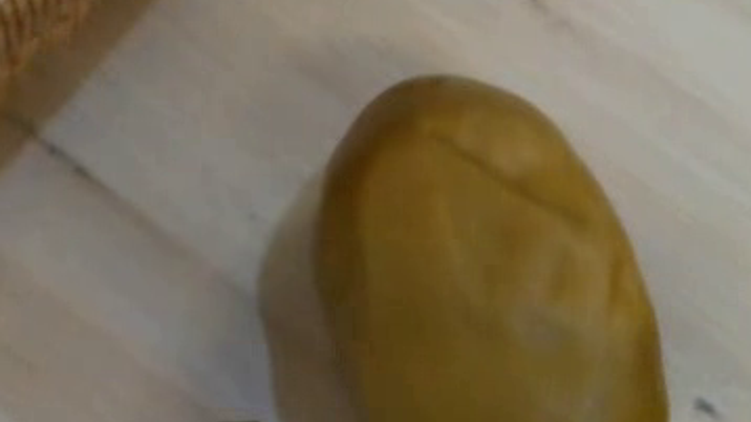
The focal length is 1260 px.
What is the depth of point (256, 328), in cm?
25.3
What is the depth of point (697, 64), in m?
0.28
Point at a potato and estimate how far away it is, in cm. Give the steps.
Position in the image: (491, 326)
Edge pixels: (343, 381), (639, 271)
Apparent size = √((639 - 343)² + (381 - 271)²) = 316 px
True size ≈ 5.3 cm
Depth = focal length · true size / apparent size = 1260 · 5.3 / 316 = 21.1 cm
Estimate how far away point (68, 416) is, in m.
0.24
